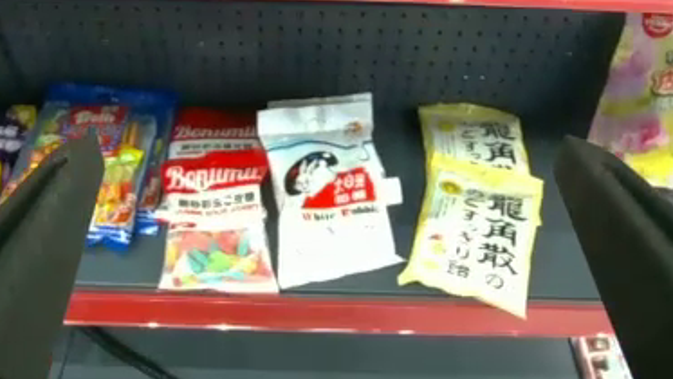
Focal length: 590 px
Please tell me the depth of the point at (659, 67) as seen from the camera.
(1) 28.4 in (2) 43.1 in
1
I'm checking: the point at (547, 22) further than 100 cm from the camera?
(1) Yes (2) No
2
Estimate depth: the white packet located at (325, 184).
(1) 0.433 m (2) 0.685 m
2
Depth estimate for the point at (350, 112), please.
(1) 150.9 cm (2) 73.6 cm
2
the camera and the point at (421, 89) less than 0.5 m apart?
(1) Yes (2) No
2
